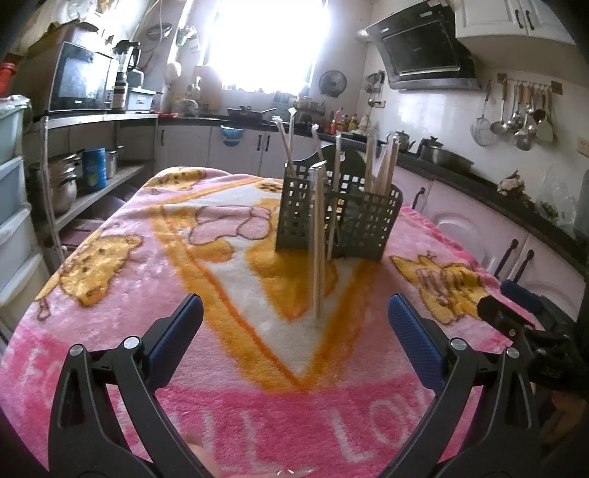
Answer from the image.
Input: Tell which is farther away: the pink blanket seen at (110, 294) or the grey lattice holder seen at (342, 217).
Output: Looks like the grey lattice holder.
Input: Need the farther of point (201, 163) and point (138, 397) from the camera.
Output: That's point (201, 163).
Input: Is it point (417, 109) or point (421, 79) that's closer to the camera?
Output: Point (421, 79) is closer to the camera.
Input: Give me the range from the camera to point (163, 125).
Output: It's roughly 53.1 in from the lens.
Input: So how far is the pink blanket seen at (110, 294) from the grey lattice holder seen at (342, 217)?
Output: Around 12.4 in.
